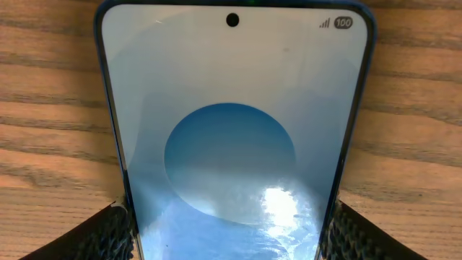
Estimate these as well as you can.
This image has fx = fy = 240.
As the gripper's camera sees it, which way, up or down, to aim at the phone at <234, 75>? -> up
